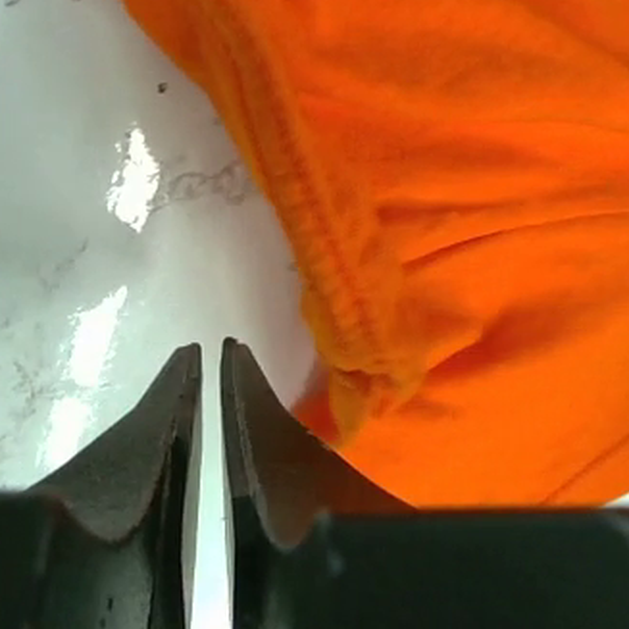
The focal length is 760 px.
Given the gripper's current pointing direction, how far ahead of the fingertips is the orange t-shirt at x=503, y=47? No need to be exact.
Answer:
3 inches
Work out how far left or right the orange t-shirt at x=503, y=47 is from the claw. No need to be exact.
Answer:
right by 3 inches
